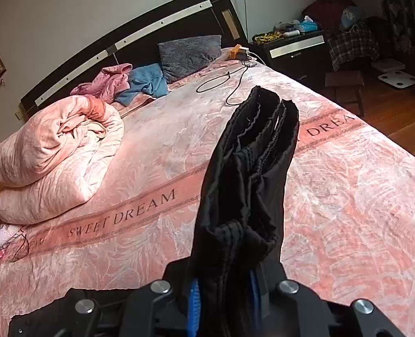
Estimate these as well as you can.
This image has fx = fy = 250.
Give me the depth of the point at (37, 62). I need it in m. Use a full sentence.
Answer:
The distance between the lens and the point at (37, 62) is 1.611 metres.
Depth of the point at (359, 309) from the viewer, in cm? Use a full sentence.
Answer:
The point at (359, 309) is at a depth of 5.9 centimetres.
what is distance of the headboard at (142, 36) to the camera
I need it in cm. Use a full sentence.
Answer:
From where the picture was taken, the headboard at (142, 36) is about 165.0 centimetres away.
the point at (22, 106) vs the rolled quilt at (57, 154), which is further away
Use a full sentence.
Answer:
Between the rolled quilt at (57, 154) and the point at (22, 106), the one that lies farther from the camera is the point at (22, 106).
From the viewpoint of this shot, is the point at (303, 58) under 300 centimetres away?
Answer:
Yes
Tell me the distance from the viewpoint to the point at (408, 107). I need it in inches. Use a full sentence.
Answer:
The point at (408, 107) appears at a camera distance of 45.8 inches.
